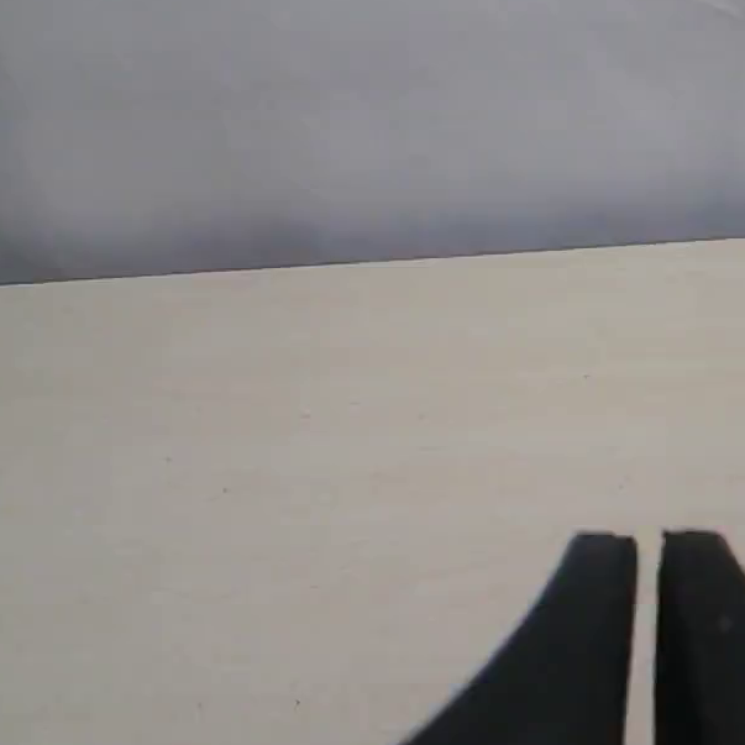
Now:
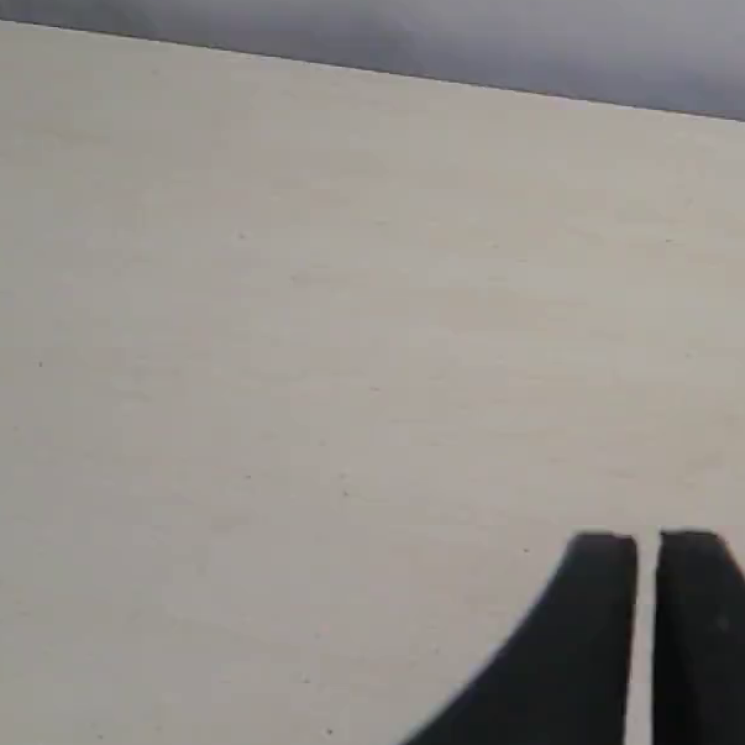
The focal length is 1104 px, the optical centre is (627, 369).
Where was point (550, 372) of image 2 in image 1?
[495, 530]
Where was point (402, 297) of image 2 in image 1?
[339, 485]
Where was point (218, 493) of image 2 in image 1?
[179, 724]
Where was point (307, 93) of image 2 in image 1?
[221, 303]
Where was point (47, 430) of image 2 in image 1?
[1, 695]
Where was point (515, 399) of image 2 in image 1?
[464, 565]
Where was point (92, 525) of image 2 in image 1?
out of view
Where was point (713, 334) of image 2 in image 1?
[648, 459]
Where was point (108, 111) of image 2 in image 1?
[27, 361]
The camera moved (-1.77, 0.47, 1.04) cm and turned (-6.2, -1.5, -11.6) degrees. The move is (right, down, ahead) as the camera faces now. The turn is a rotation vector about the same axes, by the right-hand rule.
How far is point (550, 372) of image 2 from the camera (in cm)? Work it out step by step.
In image 1: (495, 530)
Lens distortion: small
With the camera's turn undone = (495, 530) rotated by (6.2, 1.5, 11.6) degrees = (508, 383)
Disparity in x = 508 - 550 = -42 px
Pixels from centre = 508 - 627 = -119 px
Depth = (focal length * move right - pixels from centre * move ahead) / disparity = (1104 * (-1.77) - (-119) * 1.04) / (-42) = (-1954.08 - (-123.76)) / (-42) = -1830.32 / (-42) = 43.6 cm
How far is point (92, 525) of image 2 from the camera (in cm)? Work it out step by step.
In image 1: out of view, so can't triangulate
Estimated depth ≈ 34.8 cm
